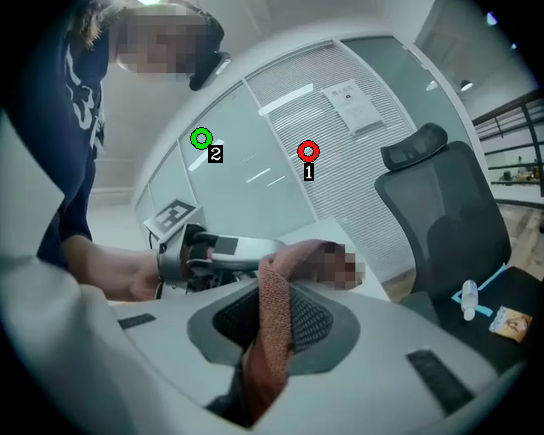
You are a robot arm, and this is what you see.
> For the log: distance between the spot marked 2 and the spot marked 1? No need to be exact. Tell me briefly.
My estimate is 1.2 m.
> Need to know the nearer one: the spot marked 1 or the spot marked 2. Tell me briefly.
Pretty sure it's the spot marked 1.
